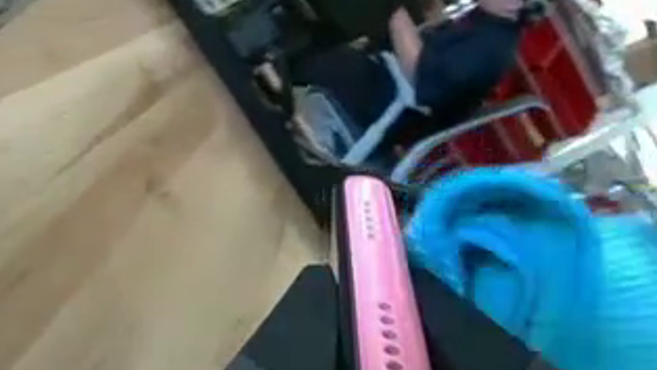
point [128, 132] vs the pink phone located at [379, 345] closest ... the pink phone located at [379, 345]
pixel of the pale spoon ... pale spoon not visible
